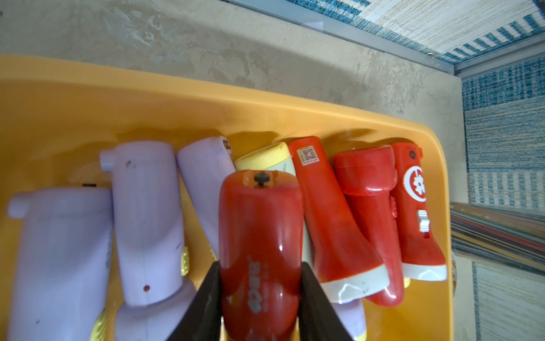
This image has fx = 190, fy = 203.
Question: How far must the end effector move forward until its tips are level with the red flashlight at (423, 258)?
Answer: Still 0.046 m.

Question: If the gripper were to line up with the red flashlight at (423, 258), would it shift left or right?
Answer: Confirmed: right.

